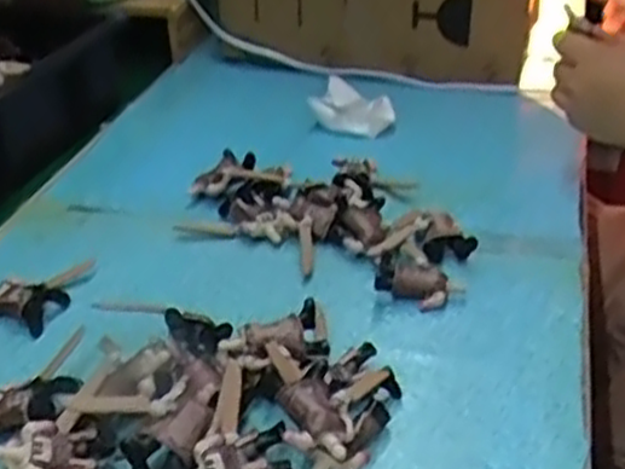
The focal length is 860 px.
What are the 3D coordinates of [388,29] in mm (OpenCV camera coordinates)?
(74, -198, 830)

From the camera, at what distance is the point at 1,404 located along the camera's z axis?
46.0 cm

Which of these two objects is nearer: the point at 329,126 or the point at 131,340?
the point at 131,340

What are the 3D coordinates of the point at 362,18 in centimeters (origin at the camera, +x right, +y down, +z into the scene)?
(4.8, -20.9, 83.4)

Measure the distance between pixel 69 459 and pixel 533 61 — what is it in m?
0.66

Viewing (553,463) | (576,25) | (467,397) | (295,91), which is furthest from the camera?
(295,91)

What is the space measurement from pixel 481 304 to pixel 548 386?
8.1 centimetres

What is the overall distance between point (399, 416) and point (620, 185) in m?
0.44

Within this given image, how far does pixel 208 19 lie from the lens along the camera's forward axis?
89.4 cm

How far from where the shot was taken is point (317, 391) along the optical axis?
44.7 cm

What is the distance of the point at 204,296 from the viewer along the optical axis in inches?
23.15

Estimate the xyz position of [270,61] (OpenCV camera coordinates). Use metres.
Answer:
(-0.042, -0.174, 0.861)

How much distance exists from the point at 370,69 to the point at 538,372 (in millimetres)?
417

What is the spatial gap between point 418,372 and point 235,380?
0.11 meters

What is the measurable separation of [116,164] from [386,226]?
25.2 cm

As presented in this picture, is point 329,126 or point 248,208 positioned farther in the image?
point 329,126

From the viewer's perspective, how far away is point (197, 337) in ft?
1.69

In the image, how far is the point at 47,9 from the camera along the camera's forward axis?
32.67 inches

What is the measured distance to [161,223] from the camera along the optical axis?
0.65 m

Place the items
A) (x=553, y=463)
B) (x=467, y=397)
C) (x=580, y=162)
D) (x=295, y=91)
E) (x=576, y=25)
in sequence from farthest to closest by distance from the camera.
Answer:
(x=295, y=91)
(x=580, y=162)
(x=576, y=25)
(x=467, y=397)
(x=553, y=463)

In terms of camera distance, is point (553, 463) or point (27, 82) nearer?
point (553, 463)

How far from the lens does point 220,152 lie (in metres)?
0.71

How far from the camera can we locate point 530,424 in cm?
47.9
